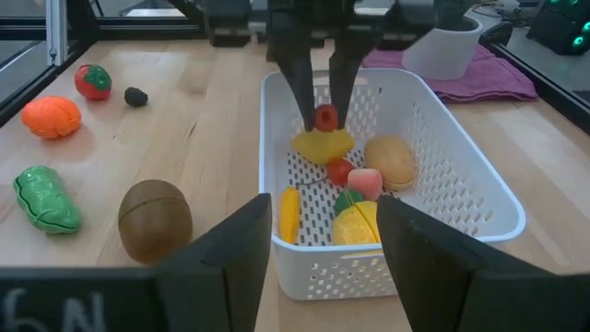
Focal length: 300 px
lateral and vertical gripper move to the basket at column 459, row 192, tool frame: 11.3cm right; 4.3cm down.
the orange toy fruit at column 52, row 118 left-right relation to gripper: Left.
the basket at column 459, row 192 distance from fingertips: 16.1cm.
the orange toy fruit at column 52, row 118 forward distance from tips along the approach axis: 22.9cm.
